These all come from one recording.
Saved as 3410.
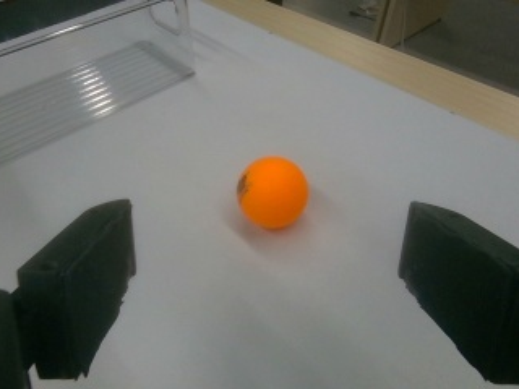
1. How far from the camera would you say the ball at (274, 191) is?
190 mm
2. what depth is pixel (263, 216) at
194 mm
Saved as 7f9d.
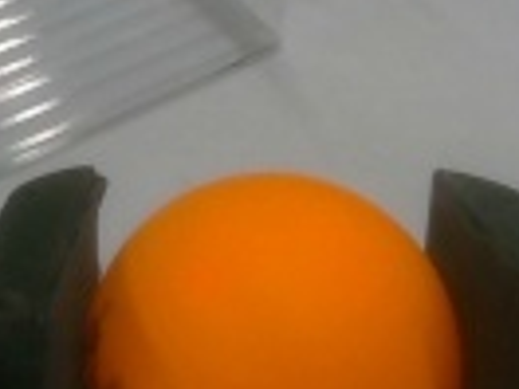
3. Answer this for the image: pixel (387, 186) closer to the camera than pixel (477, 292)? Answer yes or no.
no
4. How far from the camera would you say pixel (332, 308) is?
74 mm
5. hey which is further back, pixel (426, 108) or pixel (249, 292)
pixel (426, 108)
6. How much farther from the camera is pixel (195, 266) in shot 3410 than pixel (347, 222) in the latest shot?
115 mm
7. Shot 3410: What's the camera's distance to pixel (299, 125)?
278 mm
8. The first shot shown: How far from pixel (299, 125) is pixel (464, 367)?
184 mm
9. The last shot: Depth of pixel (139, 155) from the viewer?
242 mm
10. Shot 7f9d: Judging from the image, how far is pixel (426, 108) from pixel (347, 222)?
188 mm
